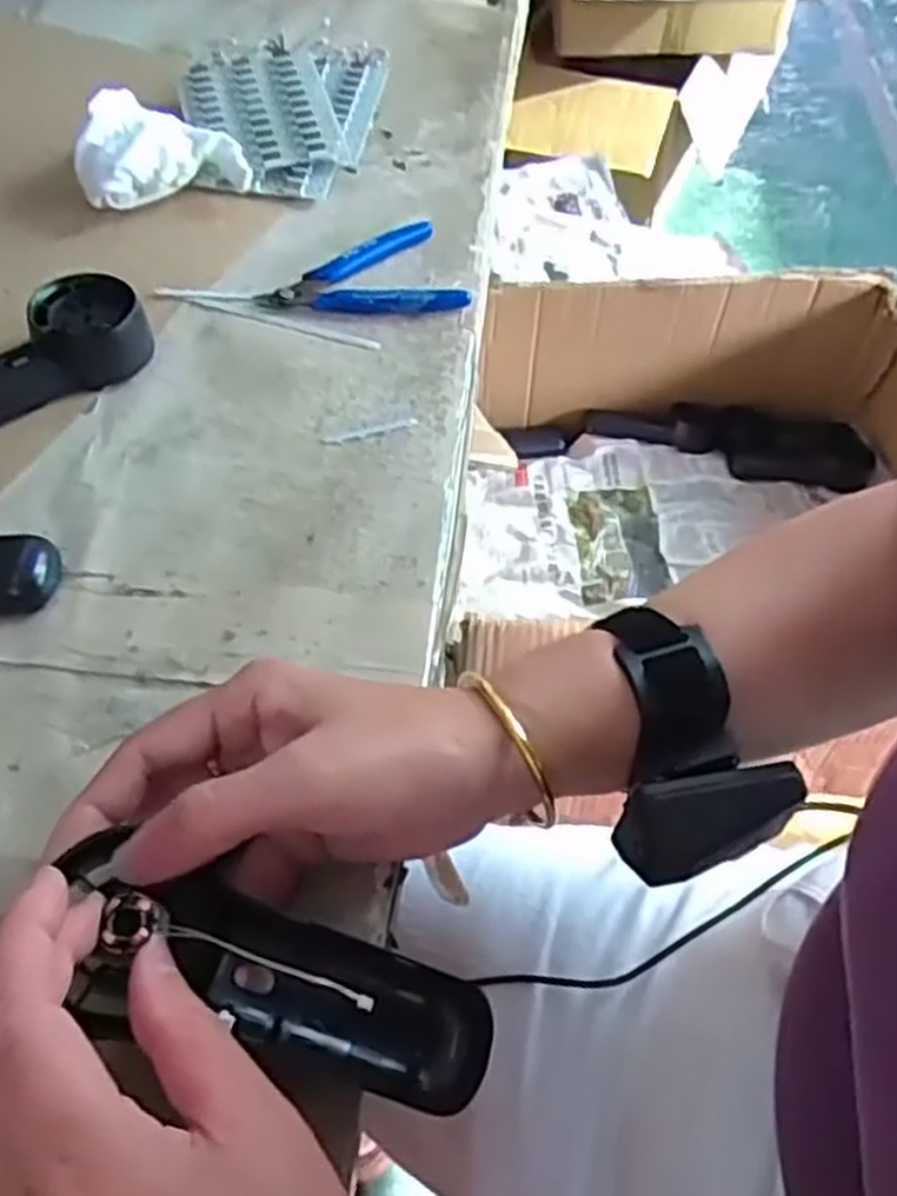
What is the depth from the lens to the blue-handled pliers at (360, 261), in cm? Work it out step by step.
Edge pixels: (259, 305), (460, 288)
Physical span parallel to the image plane ≈ 12.1 cm
Span in the image = sqrt((460 - 259)^2 + (305 - 288)^2) = 202 px
Focal length ≈ 920 px
Depth = focal length * physical span / span in the image = 920 * 12.1 / 202 = 55.1 cm
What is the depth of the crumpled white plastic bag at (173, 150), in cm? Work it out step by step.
Edge pixels: (73, 166), (249, 166)
Physical span parallel to the image plane ≈ 11.2 cm
Span in the image = 249 - 73 = 176 px
Depth = focal length * physical span / span in the image = 920 * 11.2 / 176 = 58.5 cm
